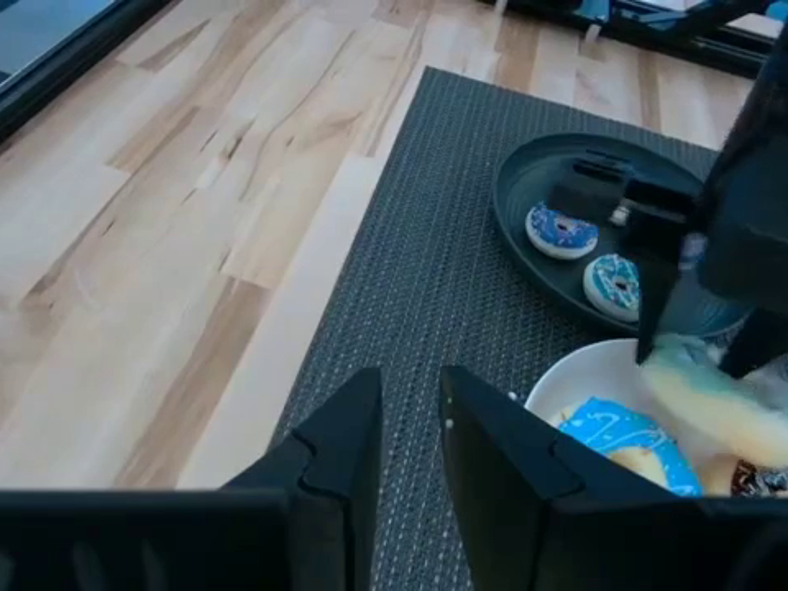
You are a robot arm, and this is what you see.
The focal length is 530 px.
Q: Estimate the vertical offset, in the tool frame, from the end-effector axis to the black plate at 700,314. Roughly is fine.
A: down by 3 in
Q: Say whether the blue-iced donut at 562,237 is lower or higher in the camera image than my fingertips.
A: higher
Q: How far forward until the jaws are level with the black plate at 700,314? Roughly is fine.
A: 9 in
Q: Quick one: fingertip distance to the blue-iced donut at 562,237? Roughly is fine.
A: 11 in
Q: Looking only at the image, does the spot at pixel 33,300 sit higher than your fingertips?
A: yes
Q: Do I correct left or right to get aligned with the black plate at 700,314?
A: right
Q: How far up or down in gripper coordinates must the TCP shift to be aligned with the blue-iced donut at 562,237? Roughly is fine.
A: down by 1 in
